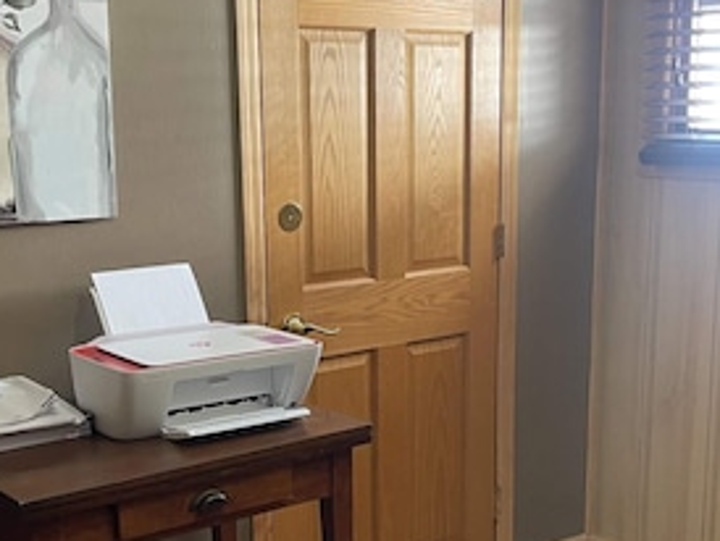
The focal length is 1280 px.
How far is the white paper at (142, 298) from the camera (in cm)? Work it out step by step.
Edge pixels: (94, 305), (201, 292)
Physical span ≈ 22.1 cm
Span in pixels = √((201 - 94)² + (305 - 292)²) = 108 px
Depth = focal length × physical span / span in pixels = 1280 × 22.1 / 108 = 261.9 cm
